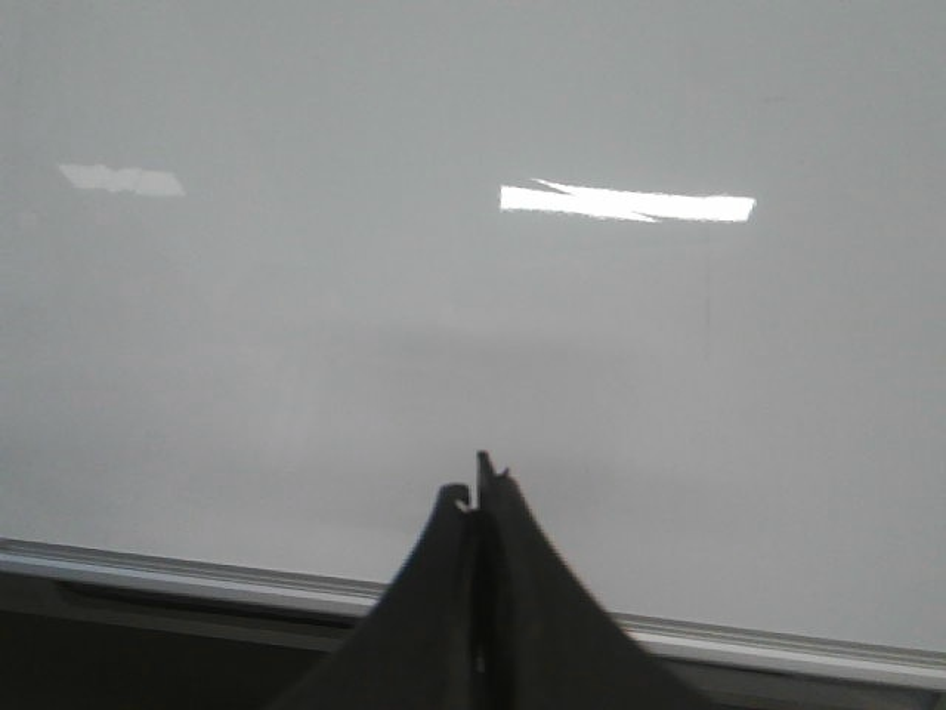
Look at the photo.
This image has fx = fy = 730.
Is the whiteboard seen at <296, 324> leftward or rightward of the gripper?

Left, I think.

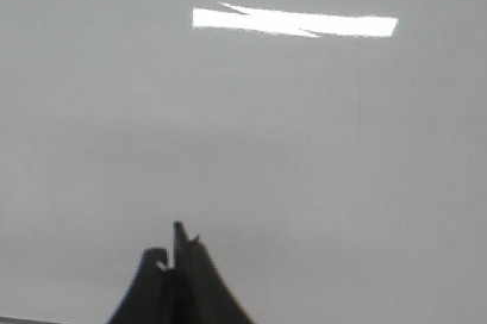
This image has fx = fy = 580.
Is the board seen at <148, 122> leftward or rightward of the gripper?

Left, I think.

